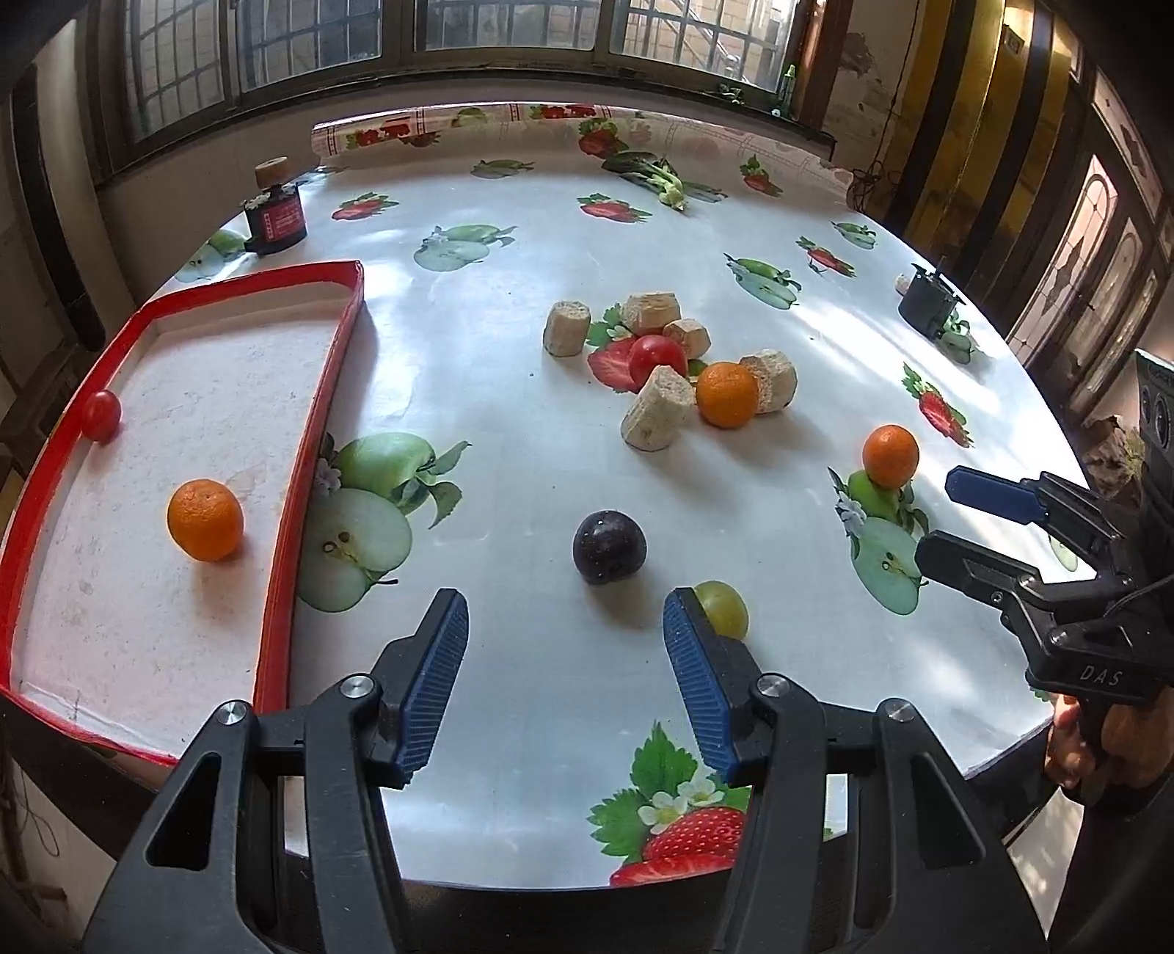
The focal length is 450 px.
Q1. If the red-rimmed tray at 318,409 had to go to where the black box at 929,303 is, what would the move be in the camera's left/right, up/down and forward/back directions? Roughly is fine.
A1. Right: 50 cm; up: 16 cm; forward: 15 cm.

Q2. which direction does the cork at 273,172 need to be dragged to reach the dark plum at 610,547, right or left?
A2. Right.

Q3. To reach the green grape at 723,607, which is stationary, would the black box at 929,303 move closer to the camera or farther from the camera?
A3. Closer.

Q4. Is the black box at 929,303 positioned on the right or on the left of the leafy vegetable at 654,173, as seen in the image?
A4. Right.

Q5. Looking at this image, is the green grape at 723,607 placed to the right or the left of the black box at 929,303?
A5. Left.

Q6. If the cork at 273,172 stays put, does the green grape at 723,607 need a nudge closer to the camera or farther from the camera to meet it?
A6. Farther.

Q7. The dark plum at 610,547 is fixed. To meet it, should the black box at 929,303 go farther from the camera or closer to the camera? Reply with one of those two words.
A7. Closer.

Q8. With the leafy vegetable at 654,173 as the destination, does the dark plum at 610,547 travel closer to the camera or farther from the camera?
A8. Farther.

